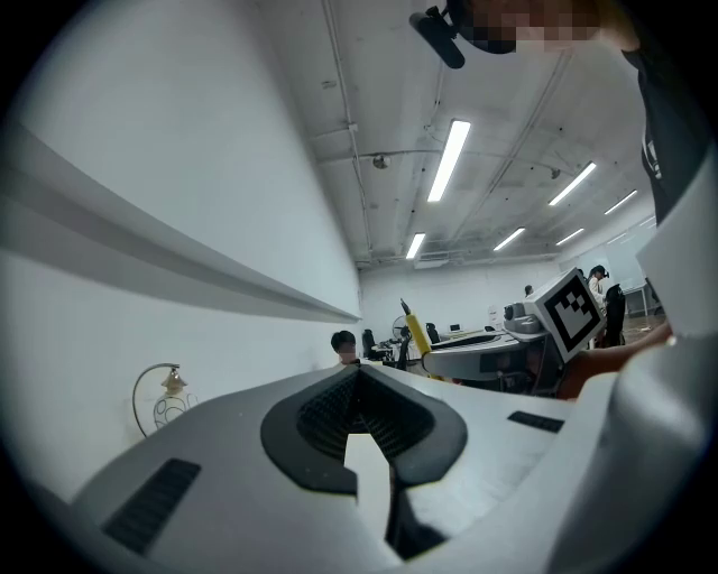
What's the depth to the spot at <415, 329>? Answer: The spot at <415, 329> sits about 0.19 metres away.
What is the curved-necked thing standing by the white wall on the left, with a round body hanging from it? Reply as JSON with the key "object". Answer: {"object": "lamp"}
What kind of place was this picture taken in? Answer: A white-walled office or workshop
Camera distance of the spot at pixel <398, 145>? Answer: Estimated at 1.70 metres.
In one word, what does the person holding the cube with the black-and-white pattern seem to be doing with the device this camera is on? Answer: Operating
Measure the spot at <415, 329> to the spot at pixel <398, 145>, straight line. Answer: Around 2.37 metres.
